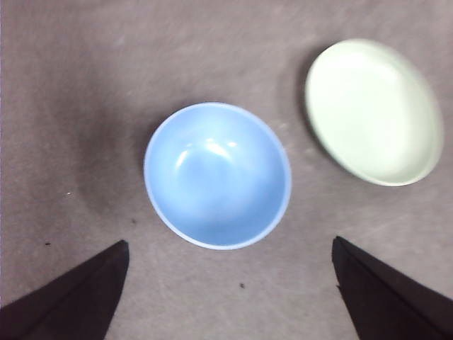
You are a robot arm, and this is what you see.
I wonder which is closer to the gripper fingertips, the plate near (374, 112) or the bowl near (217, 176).
The bowl is the closer one.

